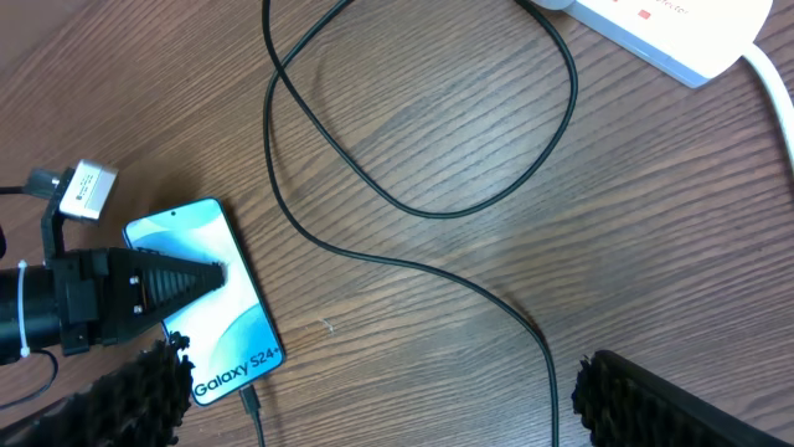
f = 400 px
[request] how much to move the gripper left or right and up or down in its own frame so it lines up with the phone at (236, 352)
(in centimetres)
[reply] left by 13.6, down by 17.3
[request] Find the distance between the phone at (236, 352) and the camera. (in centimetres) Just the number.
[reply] 34.5
